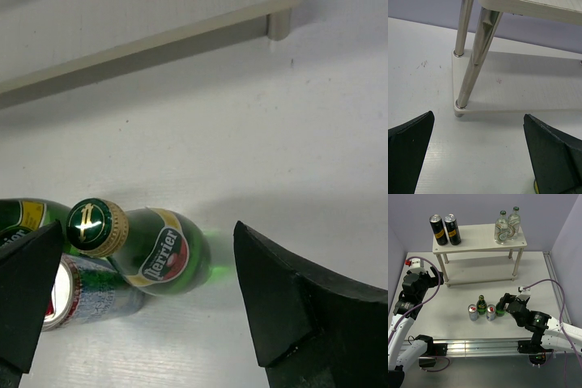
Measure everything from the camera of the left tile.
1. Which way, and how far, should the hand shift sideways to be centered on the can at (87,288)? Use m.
left 0.04 metres
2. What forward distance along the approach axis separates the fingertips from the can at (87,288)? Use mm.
~5 millimetres
